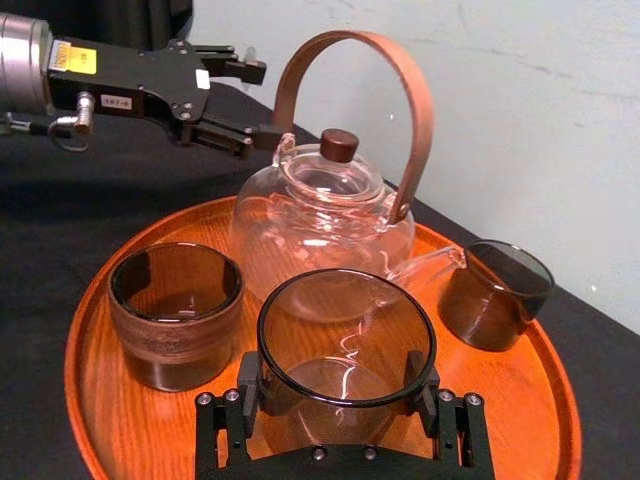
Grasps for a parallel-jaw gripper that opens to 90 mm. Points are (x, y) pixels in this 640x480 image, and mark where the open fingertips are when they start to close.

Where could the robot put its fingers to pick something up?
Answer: [[92, 324], [256, 310]]

